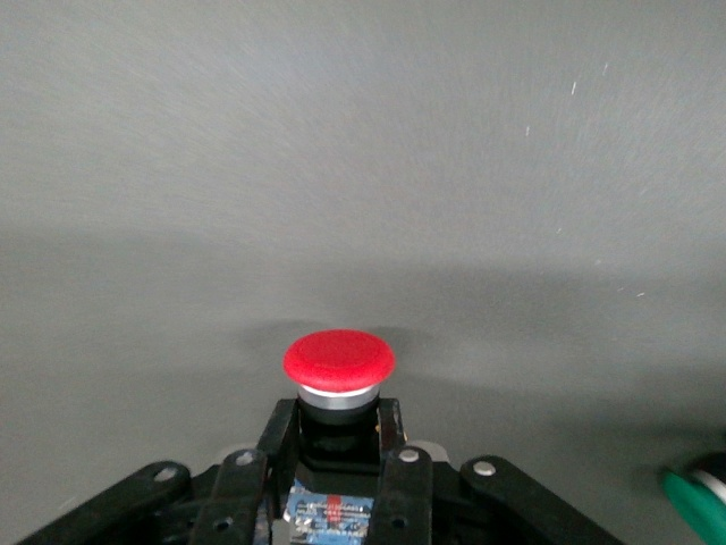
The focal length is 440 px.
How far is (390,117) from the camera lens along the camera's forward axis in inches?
7.24

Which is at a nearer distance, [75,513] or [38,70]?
[75,513]

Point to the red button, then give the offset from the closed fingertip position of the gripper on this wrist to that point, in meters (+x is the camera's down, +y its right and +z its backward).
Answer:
[338,361], offset (-0.035, 0.001, 0.022)

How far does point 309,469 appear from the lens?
0.456ft

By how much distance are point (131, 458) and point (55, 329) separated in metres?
0.072

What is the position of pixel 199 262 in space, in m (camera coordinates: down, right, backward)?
(-0.007, -0.075, -0.196)

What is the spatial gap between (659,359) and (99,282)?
10.30 inches

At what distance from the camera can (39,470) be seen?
21.7 cm

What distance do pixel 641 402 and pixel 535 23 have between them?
7.00 inches

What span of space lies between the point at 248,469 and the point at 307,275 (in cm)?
9.8

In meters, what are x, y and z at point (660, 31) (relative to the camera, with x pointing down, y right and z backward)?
(-0.100, 0.119, -0.177)

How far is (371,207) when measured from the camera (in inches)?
7.52

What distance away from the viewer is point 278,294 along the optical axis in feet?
0.653

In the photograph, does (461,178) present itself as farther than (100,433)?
No

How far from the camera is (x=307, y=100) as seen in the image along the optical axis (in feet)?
0.599

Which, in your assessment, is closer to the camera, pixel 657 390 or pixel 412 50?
pixel 412 50

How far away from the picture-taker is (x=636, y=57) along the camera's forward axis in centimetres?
17.9

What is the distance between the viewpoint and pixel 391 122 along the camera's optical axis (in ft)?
0.604
